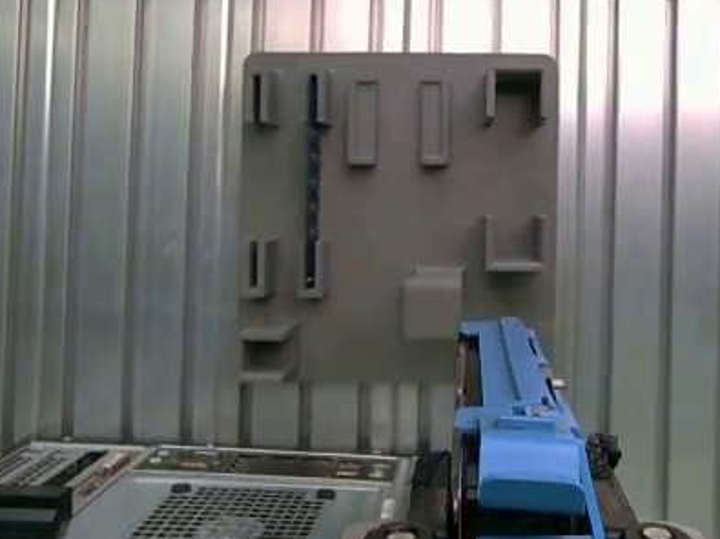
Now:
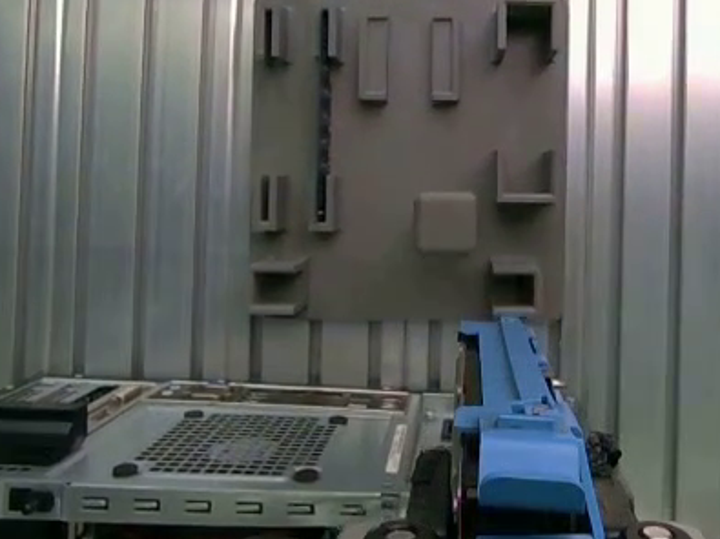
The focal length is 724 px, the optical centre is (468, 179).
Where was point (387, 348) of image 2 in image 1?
[377, 407]
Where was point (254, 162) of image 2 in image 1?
[243, 225]
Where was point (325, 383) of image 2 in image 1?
[314, 446]
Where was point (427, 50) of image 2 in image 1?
[416, 112]
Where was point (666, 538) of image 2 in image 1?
on the gripper
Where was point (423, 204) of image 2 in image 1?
[408, 292]
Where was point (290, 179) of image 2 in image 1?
[279, 244]
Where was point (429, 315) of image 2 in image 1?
[418, 379]
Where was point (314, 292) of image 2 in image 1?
[303, 356]
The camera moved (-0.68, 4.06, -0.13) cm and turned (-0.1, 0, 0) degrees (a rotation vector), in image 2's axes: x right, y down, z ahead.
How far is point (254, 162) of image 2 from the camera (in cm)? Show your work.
Match in image 1: (243, 225)
Lens distortion: small
With the camera's turn undone = (243, 225) rotated by (0.1, 0, 0) degrees = (243, 224)
Parallax in y = 224 - 162 = 62 px
Pixels from centre = 224 - 179 = 45 px
Depth = (focal length · move down - pixels from centre · move ahead) / parallax = (724 · 4.06 - 45 · (-0.13)) / 62 = (2939.44 - (-5.85)) / 62 = 2945.29 / 62 = 47.5 cm
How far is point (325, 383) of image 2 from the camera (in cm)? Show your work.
Match in image 1: (314, 446)
Lens distortion: small
With the camera's turn undone = (314, 446) rotated by (0.1, 0, 0) degrees = (314, 445)
Parallax in y = 445 - 383 = 62 px
Pixels from centre = 445 - 179 = 266 px
Depth = (focal length · move down - pixels from centre · move ahead) / parallax = (724 · 4.06 - 266 · (-0.13)) / 62 = (2939.44 - (-34.58)) / 62 = 2974.02 / 62 = 48.0 cm
